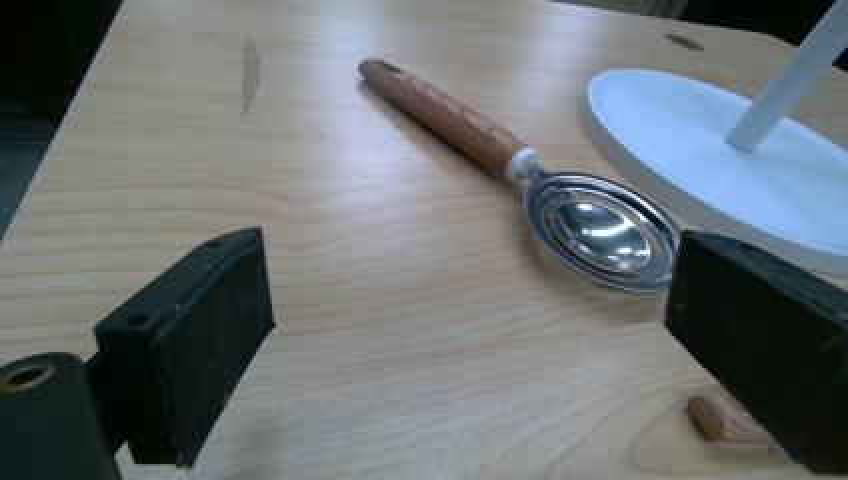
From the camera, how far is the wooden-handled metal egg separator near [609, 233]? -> About 18.1 centimeters.
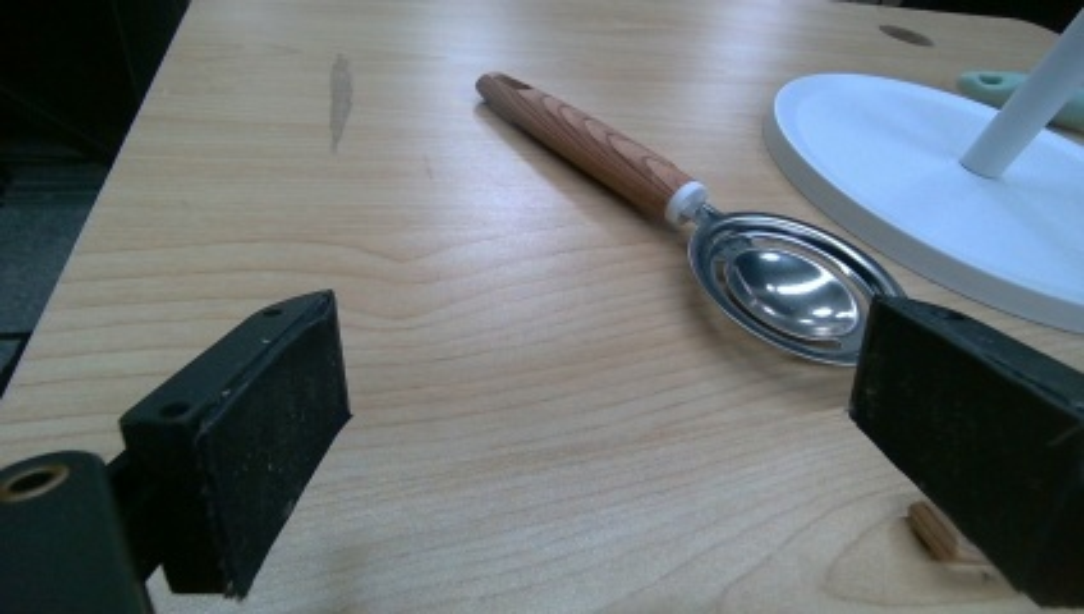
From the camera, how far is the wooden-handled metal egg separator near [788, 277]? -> About 18.0 centimeters.
